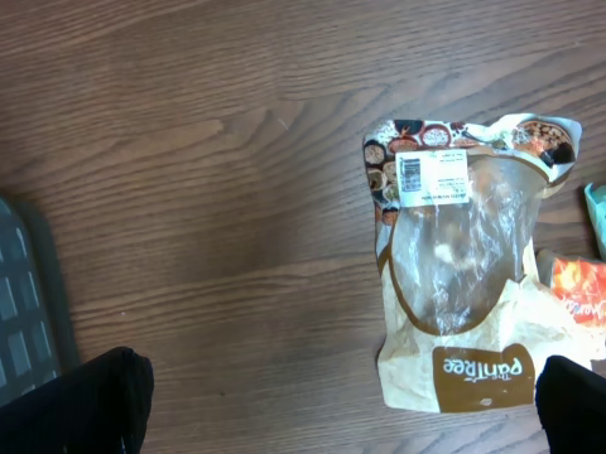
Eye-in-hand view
**Question:** How far is the spot at pixel (x=465, y=278) from me, looking through this camera?
**Answer:** The camera is 27.9 centimeters from the spot at pixel (x=465, y=278).

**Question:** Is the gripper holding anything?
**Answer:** No, the gripper isn't holding anything.

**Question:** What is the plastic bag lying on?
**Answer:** A brown wooden surface

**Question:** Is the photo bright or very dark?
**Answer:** Fairly bright, with slightly soft focus

**Question:** How far away from the viewer does pixel (x=259, y=295) sit?
**Answer:** I'd say 33.2 centimeters.

